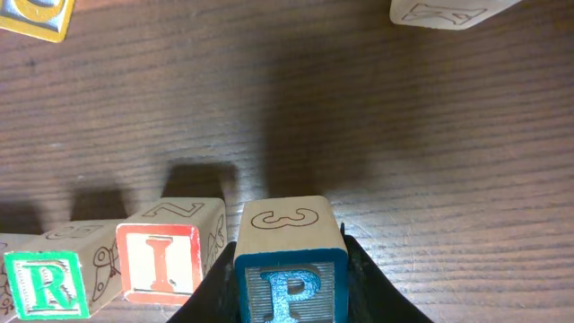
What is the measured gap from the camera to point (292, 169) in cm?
12.1

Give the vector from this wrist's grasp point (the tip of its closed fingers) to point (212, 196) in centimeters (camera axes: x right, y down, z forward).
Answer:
(-3.1, -1.9, 3.2)

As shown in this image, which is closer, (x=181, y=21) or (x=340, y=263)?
(x=340, y=263)

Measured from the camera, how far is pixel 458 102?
0.361ft

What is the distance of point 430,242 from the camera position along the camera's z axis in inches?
4.74

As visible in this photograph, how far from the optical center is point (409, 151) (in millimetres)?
115

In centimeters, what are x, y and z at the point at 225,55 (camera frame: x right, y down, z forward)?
(-2.3, -4.2, 11.6)

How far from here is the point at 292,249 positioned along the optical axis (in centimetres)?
7.2

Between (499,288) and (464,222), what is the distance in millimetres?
33

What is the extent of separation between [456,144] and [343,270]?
0.243 feet

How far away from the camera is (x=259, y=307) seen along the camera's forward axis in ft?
0.247

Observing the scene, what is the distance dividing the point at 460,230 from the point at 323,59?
0.089m

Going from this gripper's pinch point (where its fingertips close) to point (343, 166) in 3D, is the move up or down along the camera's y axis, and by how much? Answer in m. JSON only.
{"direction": "up", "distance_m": 0.032}

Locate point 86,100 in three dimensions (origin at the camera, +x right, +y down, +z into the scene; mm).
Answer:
(-85, -26, 124)

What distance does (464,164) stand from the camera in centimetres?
11.4

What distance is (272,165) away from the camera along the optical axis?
0.121 m

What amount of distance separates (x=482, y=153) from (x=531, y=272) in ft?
0.179

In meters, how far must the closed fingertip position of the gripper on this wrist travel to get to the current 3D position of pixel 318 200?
0.025

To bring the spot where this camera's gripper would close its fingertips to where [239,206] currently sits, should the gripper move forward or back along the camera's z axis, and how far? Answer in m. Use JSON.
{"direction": "forward", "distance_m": 0.031}

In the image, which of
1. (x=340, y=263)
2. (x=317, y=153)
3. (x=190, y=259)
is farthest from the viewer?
(x=317, y=153)

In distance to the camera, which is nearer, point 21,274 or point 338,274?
point 338,274

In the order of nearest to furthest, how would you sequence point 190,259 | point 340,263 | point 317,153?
1. point 340,263
2. point 190,259
3. point 317,153

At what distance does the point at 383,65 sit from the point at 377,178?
4.4 centimetres

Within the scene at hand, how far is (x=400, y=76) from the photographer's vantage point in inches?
4.35

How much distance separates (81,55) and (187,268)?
0.326 feet

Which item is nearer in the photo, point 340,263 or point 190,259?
point 340,263

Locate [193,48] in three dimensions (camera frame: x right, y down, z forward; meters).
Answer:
(-0.037, -0.045, 0.116)
